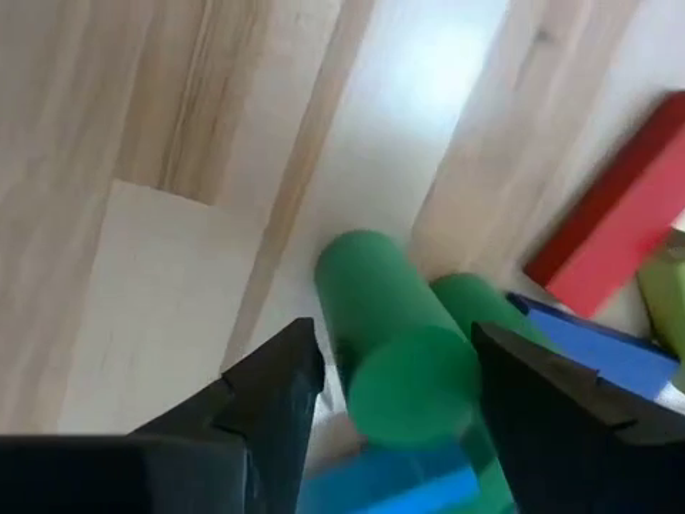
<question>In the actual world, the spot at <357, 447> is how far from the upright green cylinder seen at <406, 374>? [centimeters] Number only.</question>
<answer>9.7</answer>
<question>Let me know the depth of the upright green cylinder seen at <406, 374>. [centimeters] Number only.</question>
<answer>9.0</answer>
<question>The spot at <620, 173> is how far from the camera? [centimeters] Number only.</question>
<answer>14.4</answer>
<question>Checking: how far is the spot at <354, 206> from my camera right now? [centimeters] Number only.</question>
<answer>13.9</answer>
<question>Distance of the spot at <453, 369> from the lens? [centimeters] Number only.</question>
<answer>9.2</answer>
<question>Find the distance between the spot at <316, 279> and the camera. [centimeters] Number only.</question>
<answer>13.9</answer>
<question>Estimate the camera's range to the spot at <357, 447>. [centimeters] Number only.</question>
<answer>17.4</answer>
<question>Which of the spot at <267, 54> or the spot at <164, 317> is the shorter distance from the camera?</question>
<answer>spot at <267, 54></answer>
